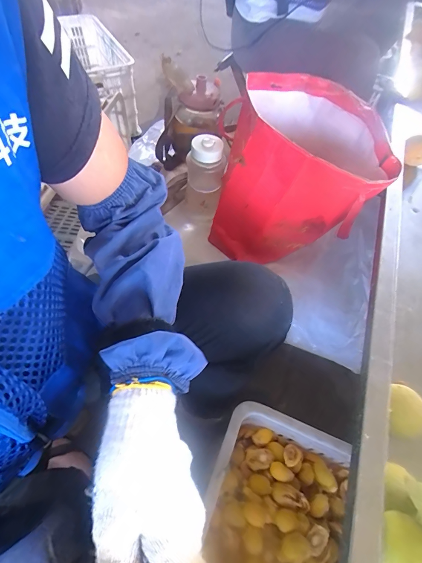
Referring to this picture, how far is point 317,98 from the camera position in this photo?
0.53 metres

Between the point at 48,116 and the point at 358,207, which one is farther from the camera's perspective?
the point at 358,207

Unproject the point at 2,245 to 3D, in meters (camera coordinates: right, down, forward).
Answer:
(-0.123, -0.021, 0.179)

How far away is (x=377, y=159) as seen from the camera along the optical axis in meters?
0.50

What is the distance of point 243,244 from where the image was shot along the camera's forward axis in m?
0.58

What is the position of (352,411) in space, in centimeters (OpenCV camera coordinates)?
(32.0, 29.5, 68.8)

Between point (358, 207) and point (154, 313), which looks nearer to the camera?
point (154, 313)

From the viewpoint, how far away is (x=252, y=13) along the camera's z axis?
2.714 feet

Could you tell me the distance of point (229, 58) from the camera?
997mm

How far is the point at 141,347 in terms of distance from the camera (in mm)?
226

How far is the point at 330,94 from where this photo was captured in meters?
0.51

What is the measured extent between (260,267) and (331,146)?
365mm

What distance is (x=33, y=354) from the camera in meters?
0.23

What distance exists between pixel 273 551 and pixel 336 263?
0.48 meters

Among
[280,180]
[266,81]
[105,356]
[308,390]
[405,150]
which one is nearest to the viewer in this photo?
[105,356]

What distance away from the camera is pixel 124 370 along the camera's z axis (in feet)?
0.75

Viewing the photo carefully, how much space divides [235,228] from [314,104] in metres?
0.26

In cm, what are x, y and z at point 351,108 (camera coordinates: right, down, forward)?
(23.2, -28.4, 50.0)

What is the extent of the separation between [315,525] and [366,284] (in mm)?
455

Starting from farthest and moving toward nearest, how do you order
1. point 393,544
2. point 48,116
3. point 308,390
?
point 308,390, point 393,544, point 48,116

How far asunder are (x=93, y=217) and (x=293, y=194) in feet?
1.00

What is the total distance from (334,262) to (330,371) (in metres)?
0.28

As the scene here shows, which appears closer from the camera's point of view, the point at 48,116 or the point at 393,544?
the point at 48,116
